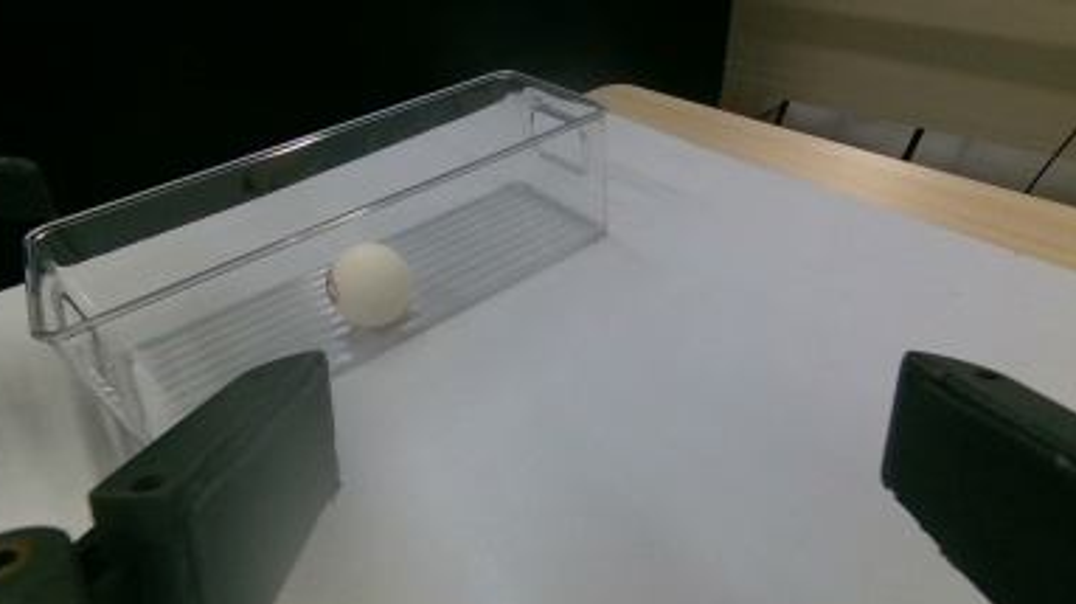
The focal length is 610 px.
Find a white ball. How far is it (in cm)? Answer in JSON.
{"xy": [369, 285], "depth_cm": 26.6}
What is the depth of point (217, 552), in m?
0.06
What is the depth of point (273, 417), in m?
0.07
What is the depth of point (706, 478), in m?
0.22
